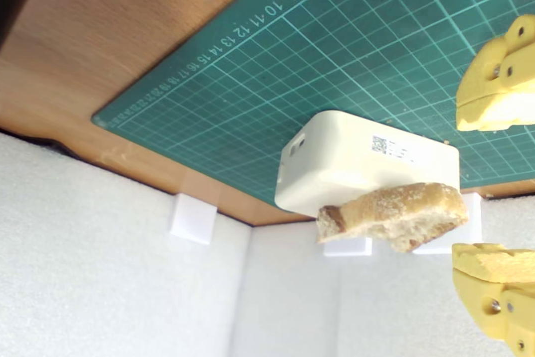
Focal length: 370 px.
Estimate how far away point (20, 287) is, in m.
0.462
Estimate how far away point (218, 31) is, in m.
0.254
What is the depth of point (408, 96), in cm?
28.3
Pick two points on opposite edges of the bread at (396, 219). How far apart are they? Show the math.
Real span: about 13.1 cm
Edge pixels: (318, 231), (466, 209)
Span in the image = sqrt((466 - 318)^2 + (231 - 209)^2) = 150 px
